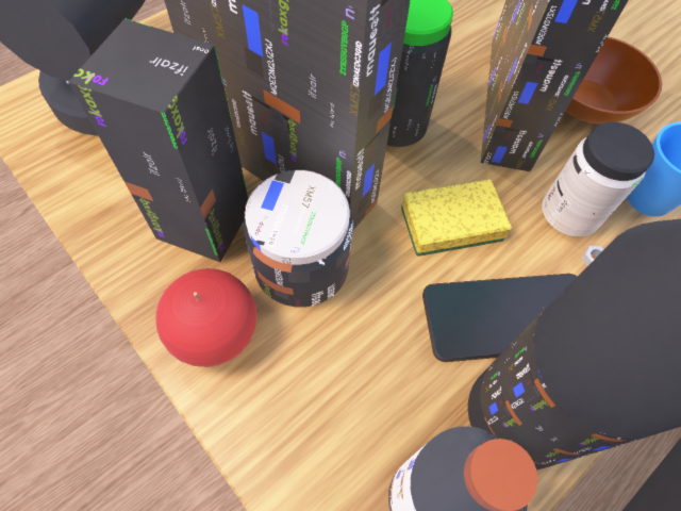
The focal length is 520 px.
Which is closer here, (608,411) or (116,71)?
(608,411)

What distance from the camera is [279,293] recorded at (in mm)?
449

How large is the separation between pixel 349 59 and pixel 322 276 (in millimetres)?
172

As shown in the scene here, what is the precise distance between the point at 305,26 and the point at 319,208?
135 mm

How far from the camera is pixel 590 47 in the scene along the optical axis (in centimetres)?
41.5

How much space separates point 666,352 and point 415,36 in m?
0.328

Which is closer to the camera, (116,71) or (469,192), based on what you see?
(116,71)

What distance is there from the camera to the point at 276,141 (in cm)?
46.0

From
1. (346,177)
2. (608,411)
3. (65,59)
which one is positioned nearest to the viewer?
(608,411)

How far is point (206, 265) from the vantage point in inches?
19.33

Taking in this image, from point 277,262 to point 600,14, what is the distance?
0.308 metres

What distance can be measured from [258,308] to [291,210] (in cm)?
11.0

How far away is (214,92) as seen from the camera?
1.210 feet

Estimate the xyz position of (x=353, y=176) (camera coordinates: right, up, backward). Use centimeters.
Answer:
(1.1, 6.5, -42.6)

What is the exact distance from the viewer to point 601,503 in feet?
3.818

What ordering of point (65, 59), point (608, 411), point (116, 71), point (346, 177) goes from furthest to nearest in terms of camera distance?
1. point (65, 59)
2. point (346, 177)
3. point (116, 71)
4. point (608, 411)

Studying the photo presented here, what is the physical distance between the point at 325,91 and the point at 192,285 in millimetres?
177

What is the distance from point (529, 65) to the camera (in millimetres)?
441

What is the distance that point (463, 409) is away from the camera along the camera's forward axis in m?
0.435

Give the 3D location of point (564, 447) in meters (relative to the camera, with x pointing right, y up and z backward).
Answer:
(0.139, -0.119, -0.322)

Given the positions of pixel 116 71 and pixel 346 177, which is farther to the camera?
pixel 346 177

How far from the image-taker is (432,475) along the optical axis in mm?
273

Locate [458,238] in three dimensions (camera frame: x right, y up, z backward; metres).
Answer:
(0.110, 0.015, -0.486)
